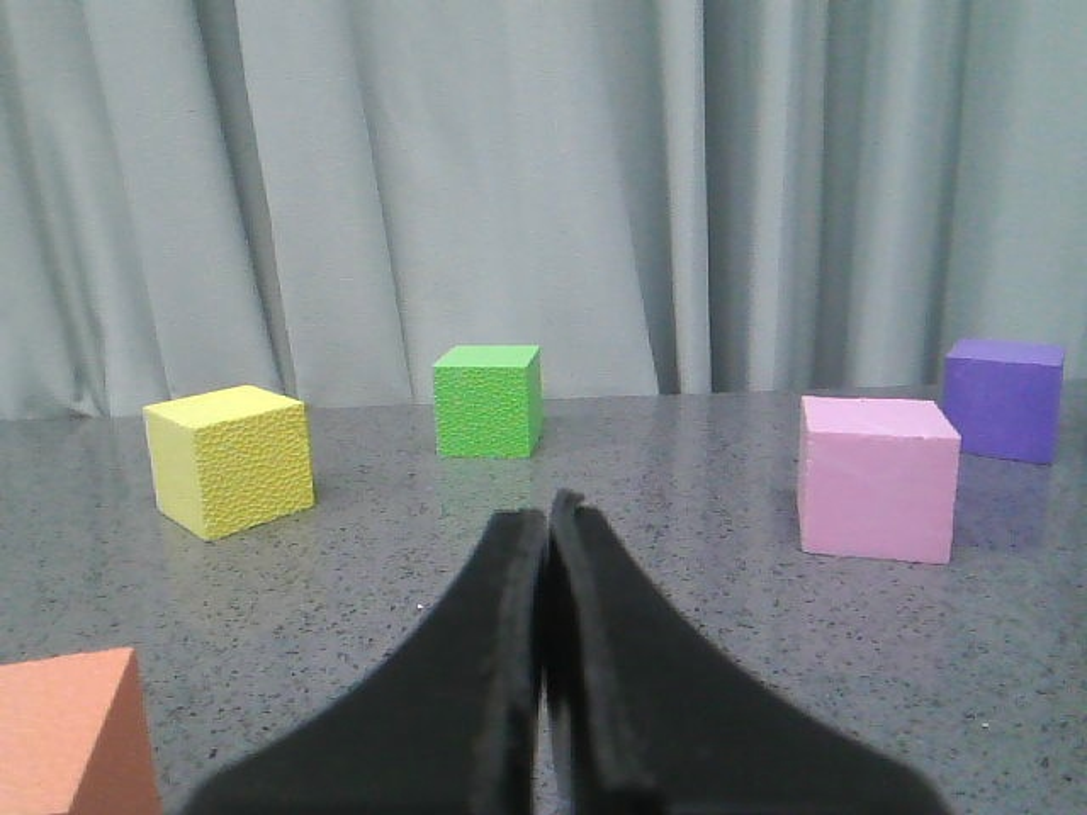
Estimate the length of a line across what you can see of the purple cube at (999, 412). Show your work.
Actual span ≈ 7.2 cm
Endpoints: (995, 457), (1006, 342)
Span in the image = √((1006 − 995)² + (457 − 342)²) = 116 px
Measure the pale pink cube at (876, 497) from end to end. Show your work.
Actual span ≈ 7.6 cm
Endpoints: (873, 556), (882, 400)
Span in the image = √((882 − 873)² + (556 − 400)²) = 156 px
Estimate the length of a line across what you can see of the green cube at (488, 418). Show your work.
Actual span ≈ 7.4 cm
Endpoints: (488, 347), (488, 457)
Span in the image = 457 − 347 = 110 px
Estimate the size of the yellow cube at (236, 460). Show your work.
Actual span ≈ 8.1 cm
Endpoints: (154, 473), (310, 450)
Span in the image = √((310 − 154)² + (473 − 450)²) = 158 px
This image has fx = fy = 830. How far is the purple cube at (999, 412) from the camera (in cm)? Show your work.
Depth = focal length × actual span ÷ span in the image = 830 × 7.2 ÷ 116 = 51.5 cm
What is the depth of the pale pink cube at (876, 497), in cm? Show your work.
Depth = focal length × actual span ÷ span in the image = 830 × 7.6 ÷ 156 = 40.4 cm
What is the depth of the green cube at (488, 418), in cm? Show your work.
Depth = focal length × actual span ÷ span in the image = 830 × 7.4 ÷ 110 = 55.8 cm
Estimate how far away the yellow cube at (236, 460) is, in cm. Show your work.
Depth = focal length × actual span ÷ span in the image = 830 × 8.1 ÷ 158 = 42.6 cm
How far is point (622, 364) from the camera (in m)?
0.660
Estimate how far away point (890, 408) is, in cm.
40.4
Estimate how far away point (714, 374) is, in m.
0.693
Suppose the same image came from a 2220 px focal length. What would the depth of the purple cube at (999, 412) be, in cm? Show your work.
Depth = focal length × actual span ÷ span in the image = 2220 × 7.2 ÷ 116 = 137.8 cm
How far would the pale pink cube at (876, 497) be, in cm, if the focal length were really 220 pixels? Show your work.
Depth = focal length × actual span ÷ span in the image = 220 × 7.6 ÷ 156 = 10.7 cm
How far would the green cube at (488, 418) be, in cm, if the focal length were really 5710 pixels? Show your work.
Depth = focal length × actual span ÷ span in the image = 5710 × 7.4 ÷ 110 = 384.1 cm
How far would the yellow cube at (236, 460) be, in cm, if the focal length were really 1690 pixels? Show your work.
Depth = focal length × actual span ÷ span in the image = 1690 × 8.1 ÷ 158 = 86.6 cm
